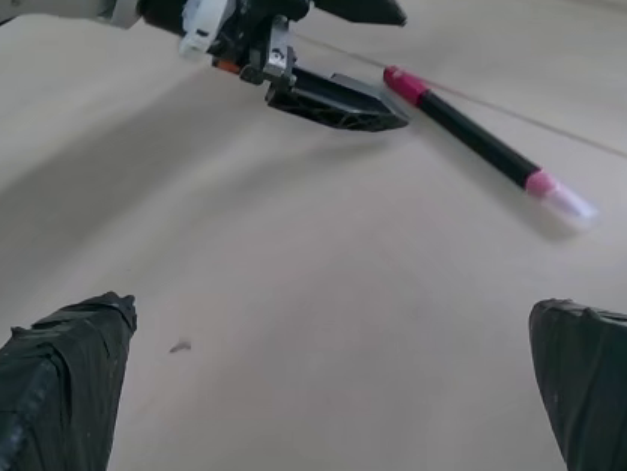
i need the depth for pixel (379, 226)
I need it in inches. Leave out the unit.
10.7
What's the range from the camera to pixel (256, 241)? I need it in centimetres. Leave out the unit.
27.2
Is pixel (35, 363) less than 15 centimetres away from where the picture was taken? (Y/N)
Y
